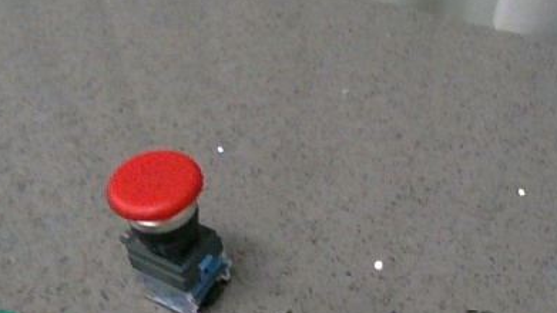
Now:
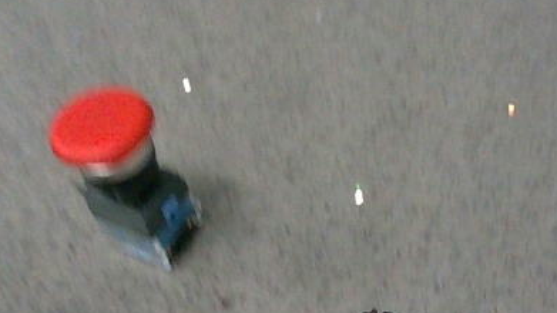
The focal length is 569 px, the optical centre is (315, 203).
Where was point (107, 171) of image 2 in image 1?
[156, 225]
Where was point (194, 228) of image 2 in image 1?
[223, 284]
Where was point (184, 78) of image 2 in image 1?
[217, 144]
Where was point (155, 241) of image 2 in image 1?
[188, 294]
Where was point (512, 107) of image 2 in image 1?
[522, 190]
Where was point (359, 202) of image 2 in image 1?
[379, 269]
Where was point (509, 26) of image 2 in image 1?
[519, 114]
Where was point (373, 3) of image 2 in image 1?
[395, 86]
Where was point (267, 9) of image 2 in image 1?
[296, 84]
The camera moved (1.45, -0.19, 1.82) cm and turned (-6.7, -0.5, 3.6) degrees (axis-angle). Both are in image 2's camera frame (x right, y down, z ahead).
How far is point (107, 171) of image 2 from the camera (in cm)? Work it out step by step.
Match in image 1: (156, 225)
Lens distortion: small
Corrected for the turn = (156, 225) rotated by (6.7, 0.5, -3.6) degrees = (161, 168)
Parallax in x = 161 - 107 = 54 px
Pixels from centre = 161 - 315 = -154 px
Depth = (focal length * move right - pixels from centre * move ahead) / parallax = (569 * 1.45 - (-154) * 1.82) / 54 = (825.05 - (-280.28)) / 54 = 1105.33 / 54 = 20.5 cm
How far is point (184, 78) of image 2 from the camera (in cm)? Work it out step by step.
Match in image 1: (217, 144)
Lens distortion: small
Corrected for the turn = (217, 144) rotated by (6.7, 0.5, -3.6) degrees = (215, 82)
Parallax in x = 215 - 184 = 31 px
Pixels from centre = 215 - 315 = -100 px
Depth = (focal length * move right - pixels from centre * move ahead) / parallax = (569 * 1.45 - (-100) * 1.82) / 31 = (825.05 - (-182)) / 31 = 1007.05 / 31 = 32.5 cm
